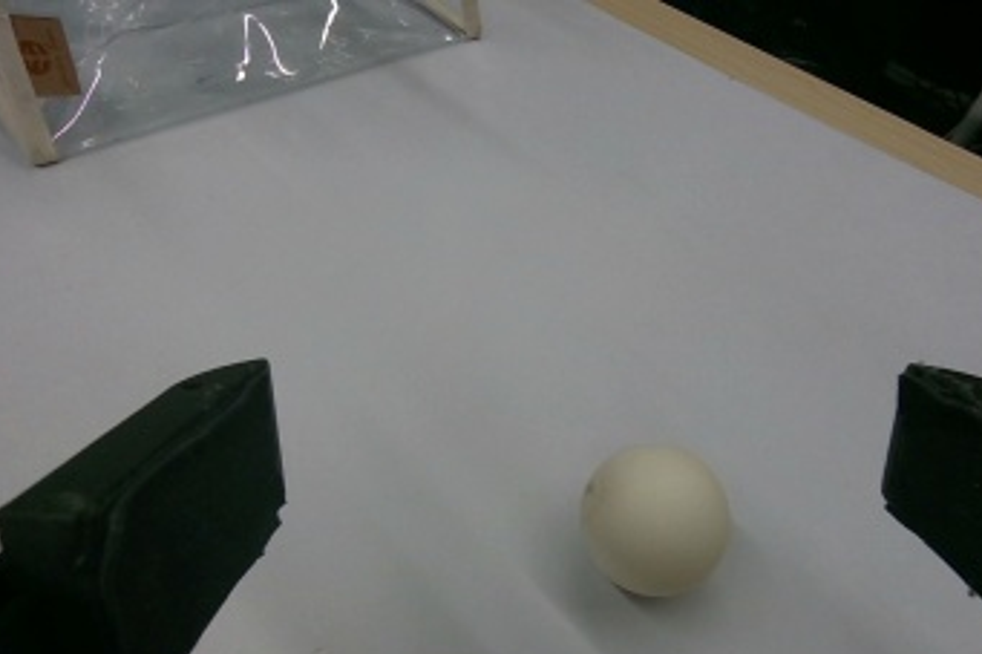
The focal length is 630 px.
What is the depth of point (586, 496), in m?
0.17
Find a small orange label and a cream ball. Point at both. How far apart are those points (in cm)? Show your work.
Small orange label: pixel (41, 53), depth ≈ 26.4 cm
Cream ball: pixel (655, 520), depth ≈ 15.3 cm
Difference in the image plane ≈ 29.1 cm
Depth difference = 26.4 - 15.3 = 11.1 cm
Distance = sqrt(difference in the image plane^2 + depth difference^2) = sqrt(29.1^2 + 11.1^2) = 31.1 cm
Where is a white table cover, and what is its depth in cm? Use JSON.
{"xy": [496, 260], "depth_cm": 26.0}
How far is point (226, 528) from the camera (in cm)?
7.3
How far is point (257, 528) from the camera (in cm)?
8.0
